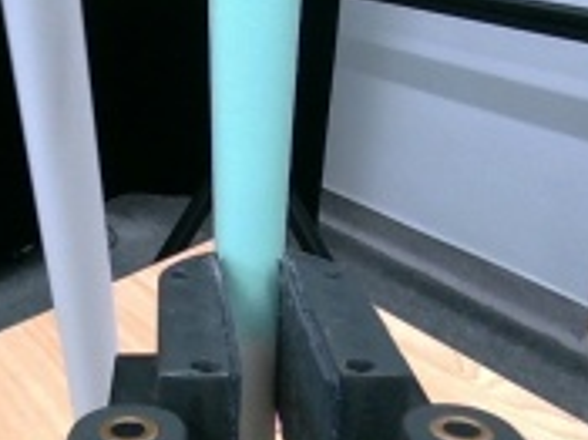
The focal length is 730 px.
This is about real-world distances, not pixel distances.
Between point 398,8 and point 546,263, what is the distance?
0.641m

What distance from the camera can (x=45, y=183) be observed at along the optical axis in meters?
0.190

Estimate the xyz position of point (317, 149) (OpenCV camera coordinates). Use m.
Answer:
(0.048, -0.164, 1.767)

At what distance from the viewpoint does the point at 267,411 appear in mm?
113

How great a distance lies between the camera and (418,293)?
5.857ft

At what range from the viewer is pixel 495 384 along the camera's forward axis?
57.5 cm

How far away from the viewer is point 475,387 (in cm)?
56.9

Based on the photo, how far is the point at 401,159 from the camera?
1801 mm

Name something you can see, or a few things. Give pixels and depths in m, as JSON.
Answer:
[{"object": "spatula", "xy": [257, 68], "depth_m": 0.086}]

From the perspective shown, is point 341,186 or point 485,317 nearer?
point 485,317

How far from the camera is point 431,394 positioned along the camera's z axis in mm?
562

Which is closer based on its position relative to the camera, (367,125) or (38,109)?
(38,109)

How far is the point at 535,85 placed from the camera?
152.7cm

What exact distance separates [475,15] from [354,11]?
2.102 feet

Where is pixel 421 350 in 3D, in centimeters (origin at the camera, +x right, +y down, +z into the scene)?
(10.1, 10.7, 60.8)

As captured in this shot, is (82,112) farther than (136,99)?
No

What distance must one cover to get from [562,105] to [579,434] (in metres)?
1.090

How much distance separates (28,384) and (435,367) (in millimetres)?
321
